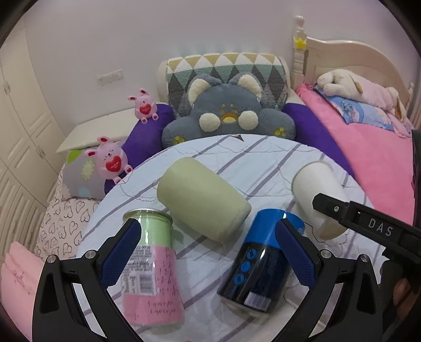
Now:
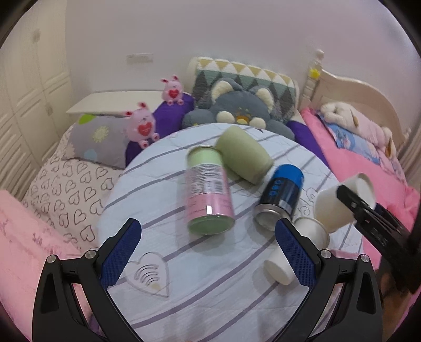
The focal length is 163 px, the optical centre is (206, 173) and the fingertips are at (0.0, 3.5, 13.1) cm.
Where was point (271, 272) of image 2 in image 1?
out of view
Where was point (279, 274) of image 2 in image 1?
out of view
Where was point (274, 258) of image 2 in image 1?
out of view
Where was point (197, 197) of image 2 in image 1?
[124, 296]
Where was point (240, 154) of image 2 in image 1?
[191, 209]
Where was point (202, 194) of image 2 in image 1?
[127, 295]
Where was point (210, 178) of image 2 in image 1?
[135, 272]
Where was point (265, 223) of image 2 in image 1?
[236, 308]
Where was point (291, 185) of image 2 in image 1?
[272, 256]
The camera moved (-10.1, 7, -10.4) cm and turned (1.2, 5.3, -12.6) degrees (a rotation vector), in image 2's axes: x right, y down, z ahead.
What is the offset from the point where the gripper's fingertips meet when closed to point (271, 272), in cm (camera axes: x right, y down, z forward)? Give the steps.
Same point in image 1: out of view, so can't triangulate
Depth by eye ≈ 18.0 cm
Right of the camera ≈ 8.9 cm
Down from the camera ≈ 13.7 cm
Offset = (right, down, depth) - fingertips = (8.9, 13.7, 18.0) - (0.0, 3.5, 13.1) = (8.9, 10.2, 4.9) cm
Would closing now pinch that exact spot? no
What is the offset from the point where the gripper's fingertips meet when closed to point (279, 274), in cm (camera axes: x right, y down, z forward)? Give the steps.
Same point in image 1: out of view, so can't triangulate
Depth by eye ≈ 16.2 cm
Right of the camera ≈ 9.3 cm
Down from the camera ≈ 12.9 cm
Offset = (right, down, depth) - fingertips = (9.3, 12.9, 16.2) - (0.0, 3.5, 13.1) = (9.3, 9.4, 3.1) cm
Would closing now pinch that exact spot? no
